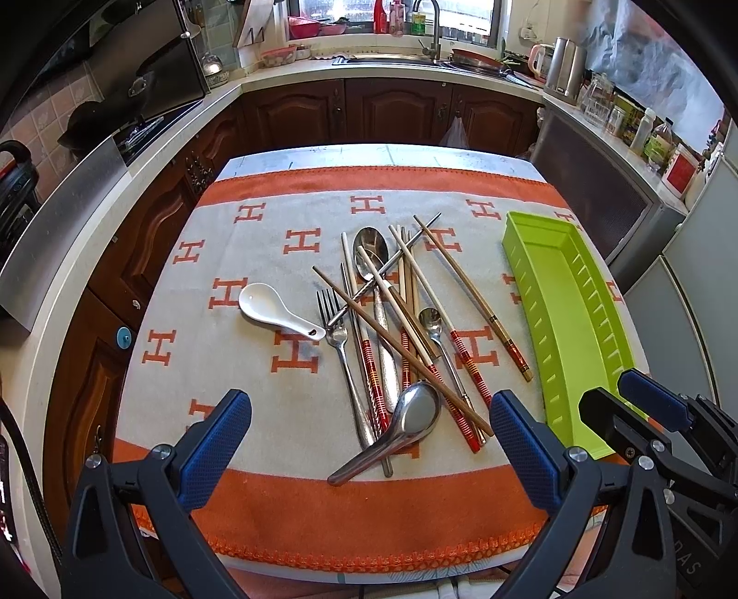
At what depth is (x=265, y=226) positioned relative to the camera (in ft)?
1.19

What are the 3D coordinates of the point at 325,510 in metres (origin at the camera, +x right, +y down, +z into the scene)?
(-0.034, 0.161, 0.189)

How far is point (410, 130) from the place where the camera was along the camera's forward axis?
86.3 centimetres

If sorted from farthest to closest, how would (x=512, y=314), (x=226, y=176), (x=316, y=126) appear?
(x=316, y=126) > (x=226, y=176) > (x=512, y=314)

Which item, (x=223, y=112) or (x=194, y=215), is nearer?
(x=194, y=215)

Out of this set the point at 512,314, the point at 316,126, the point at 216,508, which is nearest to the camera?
the point at 216,508

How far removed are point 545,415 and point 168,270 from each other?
1.619ft

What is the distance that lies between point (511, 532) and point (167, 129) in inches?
36.26

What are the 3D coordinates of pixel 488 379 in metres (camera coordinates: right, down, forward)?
(0.115, 0.063, 0.248)

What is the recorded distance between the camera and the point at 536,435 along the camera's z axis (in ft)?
0.24

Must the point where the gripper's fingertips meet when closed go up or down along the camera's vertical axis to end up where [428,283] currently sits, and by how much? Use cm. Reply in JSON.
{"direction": "up", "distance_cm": 6.7}

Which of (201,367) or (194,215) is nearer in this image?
(201,367)

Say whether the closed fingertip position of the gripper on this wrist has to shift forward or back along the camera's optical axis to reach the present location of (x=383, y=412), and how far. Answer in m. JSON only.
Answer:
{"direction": "forward", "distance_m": 0.101}

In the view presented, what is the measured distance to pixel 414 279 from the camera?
0.31 meters

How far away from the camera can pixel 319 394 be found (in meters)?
0.24

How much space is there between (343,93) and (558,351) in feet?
3.13

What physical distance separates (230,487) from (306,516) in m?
0.07

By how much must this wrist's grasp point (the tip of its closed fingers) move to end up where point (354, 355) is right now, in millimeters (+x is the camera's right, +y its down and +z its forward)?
(-12, 6, 133)

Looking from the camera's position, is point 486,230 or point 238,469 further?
point 486,230

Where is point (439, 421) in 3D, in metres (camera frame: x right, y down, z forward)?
(0.063, 0.095, 0.229)

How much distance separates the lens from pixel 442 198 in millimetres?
392

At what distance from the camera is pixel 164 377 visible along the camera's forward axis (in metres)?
0.25

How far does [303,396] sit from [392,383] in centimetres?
8.0

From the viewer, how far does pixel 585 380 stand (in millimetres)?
239

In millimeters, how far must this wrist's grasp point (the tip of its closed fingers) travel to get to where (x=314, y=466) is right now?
130

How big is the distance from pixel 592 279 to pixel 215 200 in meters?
0.58

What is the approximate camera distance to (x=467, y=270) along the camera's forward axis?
318 millimetres
